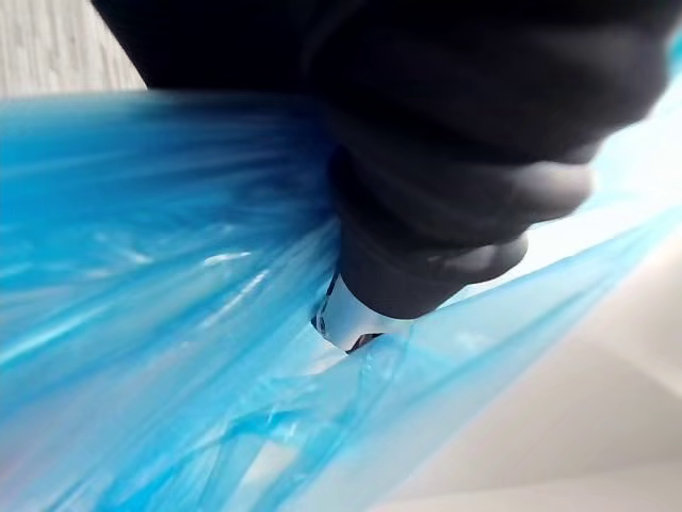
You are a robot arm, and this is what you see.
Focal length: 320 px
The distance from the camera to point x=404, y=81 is 6 centimetres.
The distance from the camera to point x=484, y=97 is 6 centimetres.
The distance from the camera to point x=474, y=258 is 10 centimetres.
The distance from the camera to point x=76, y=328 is 16 centimetres.
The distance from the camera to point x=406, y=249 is 9 centimetres.
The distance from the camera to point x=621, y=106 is 6 centimetres.
